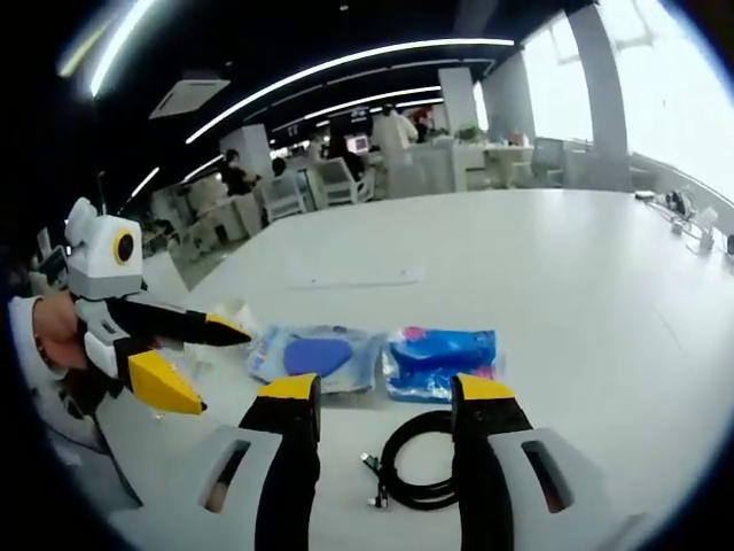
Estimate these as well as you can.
### camera to point (491, 82) distance pls
(Unit: centimeters) Answer in a sentence.
That's 406.5 cm.

### Work out how far point (444, 346) is from the camera's viewpoint. (Unit: centimeters) Tell me briefly.
About 28.1 cm from the camera.

### Distance from point (508, 326) to point (304, 171) in centimeters? Tell me briefly.
Roughly 328.3 cm.

### depth from camera for point (508, 326)
(Unit: centimeters) Tell me briefly.
Maybe 30.1 cm.

